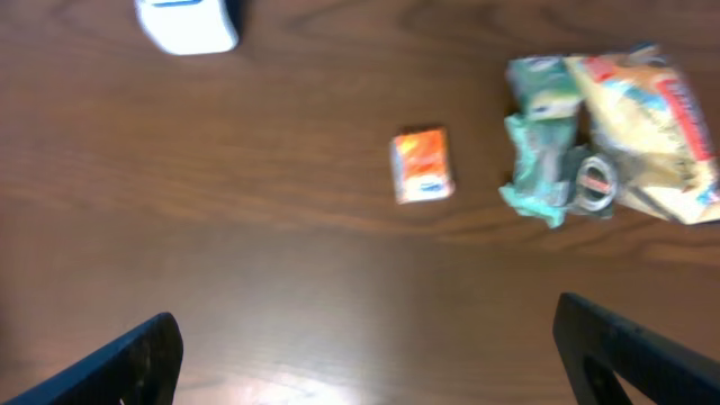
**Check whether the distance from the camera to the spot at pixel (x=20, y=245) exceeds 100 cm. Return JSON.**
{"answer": false}

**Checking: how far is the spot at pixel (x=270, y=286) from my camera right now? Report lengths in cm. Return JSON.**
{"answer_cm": 42.0}

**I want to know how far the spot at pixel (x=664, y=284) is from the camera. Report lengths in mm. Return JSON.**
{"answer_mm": 390}

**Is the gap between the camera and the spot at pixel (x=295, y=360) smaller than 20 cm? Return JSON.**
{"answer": false}

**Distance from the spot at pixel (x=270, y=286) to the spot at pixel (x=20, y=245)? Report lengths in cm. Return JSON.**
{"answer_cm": 31.9}

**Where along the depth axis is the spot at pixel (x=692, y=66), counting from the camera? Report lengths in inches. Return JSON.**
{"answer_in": 16.3}

